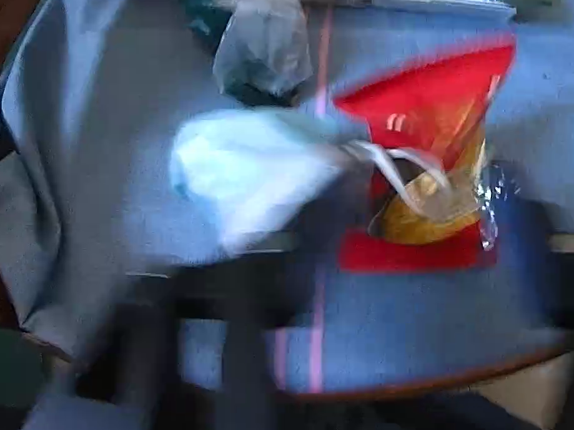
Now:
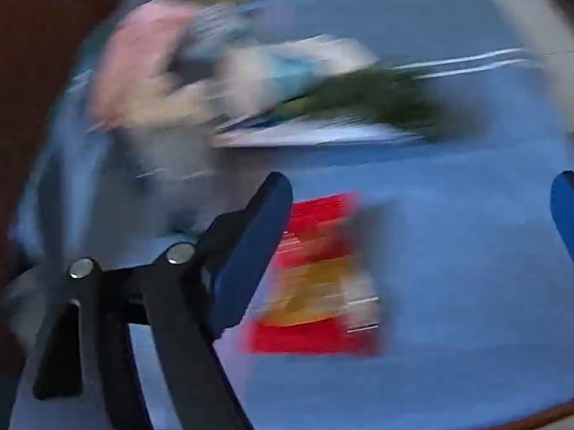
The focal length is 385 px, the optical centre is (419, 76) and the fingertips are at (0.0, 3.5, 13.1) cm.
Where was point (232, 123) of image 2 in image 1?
out of view
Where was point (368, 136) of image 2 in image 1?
[475, 0]
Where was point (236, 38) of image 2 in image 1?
out of view
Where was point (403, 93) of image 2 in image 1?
out of view
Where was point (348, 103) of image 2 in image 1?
out of view
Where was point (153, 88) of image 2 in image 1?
out of view
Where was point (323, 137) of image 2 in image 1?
out of view
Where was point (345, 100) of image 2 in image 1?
out of view
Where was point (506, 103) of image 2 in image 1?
out of view
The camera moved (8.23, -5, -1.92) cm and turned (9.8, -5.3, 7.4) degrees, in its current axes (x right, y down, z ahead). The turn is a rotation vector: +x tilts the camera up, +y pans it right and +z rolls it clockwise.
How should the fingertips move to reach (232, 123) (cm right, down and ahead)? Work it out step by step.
Same point in image 1: out of view, so can't triangulate
Depth by eye ≈ 24.2 cm
Right of the camera ≈ -12.9 cm
Down from the camera ≈ 3.2 cm
From the fingertips = (right, down, depth) - fingertips = (-12.9, 3.2, 24.2) - (0.0, 3.5, 13.1) = (-12.9, -0.3, 11.1) cm
Would the fingertips close on that exact spot? no
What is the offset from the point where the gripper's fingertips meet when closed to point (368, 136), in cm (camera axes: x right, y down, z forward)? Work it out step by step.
Same point in image 1: (475, 0)
Lens distortion: small
With the camera's turn undone = (475, 0) rotated by (-9.8, 5.3, -7.4) degrees = (504, 57)
Disparity in x = 504 - 368 = 136 px
Pixels from centre = 504 - 419 = 85 px
Depth = (focal length · move right - pixels from centre · move ahead) / disparity = (385 · 8.23 - 85 · (-1.92)) / 136 = (3168.55 - (-163.2)) / 136 = 3331.75 / 136 = 24.5 cm
Right of the camera = (x - centre x) · depth / focal length = (368 - 419) · 24.5 / 385 = -3.2 cm
Down from the camera = (y - centre y) · depth / focal length = (136 - 76) · 24.5 / 385 = 3.8 cm
From the fingertips = (right, down, depth) - fingertips = (-3.2, 3.8, 24.5) - (0.0, 3.5, 13.1) = (-3.2, 0.3, 11.4) cm
Would the fingertips close on that exact spot? no
